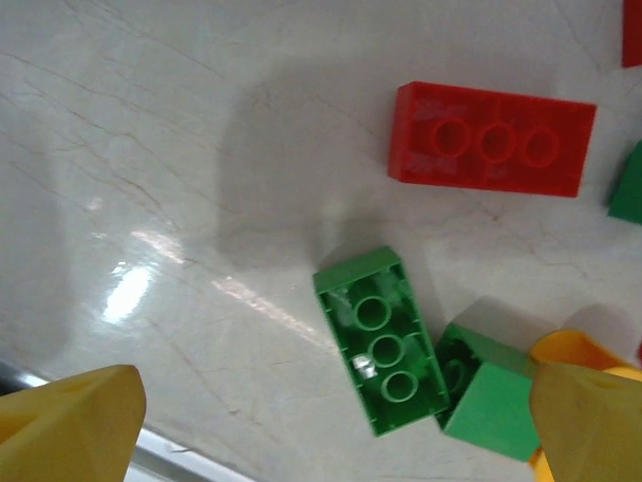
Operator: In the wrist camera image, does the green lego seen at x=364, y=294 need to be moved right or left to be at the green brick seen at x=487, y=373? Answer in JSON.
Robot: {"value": "right"}
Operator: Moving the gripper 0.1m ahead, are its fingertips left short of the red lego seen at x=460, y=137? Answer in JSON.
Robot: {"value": false}
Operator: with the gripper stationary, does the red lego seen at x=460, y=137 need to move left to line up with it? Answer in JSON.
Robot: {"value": true}
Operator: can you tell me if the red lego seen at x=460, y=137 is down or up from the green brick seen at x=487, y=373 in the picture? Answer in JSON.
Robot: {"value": "up"}
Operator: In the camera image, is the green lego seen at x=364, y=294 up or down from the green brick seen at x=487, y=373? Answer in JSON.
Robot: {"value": "up"}
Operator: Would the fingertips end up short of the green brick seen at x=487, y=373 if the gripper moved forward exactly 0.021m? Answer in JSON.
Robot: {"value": true}
